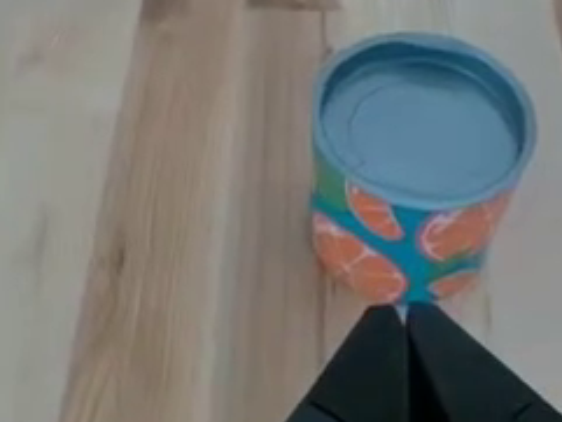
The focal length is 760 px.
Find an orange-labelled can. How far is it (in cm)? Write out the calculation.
Location: (423, 169)
Edges: (316, 166), (524, 172)
Span in the image = sqrt((524 - 316)**2 + (172 - 166)**2) = 208 px
True span ~ 5.6 cm
Depth = focal length * true span / span in the image = 760 * 5.6 / 208 = 20.5 cm
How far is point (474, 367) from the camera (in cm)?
8.3
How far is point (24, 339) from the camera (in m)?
0.231
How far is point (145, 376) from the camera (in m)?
0.226
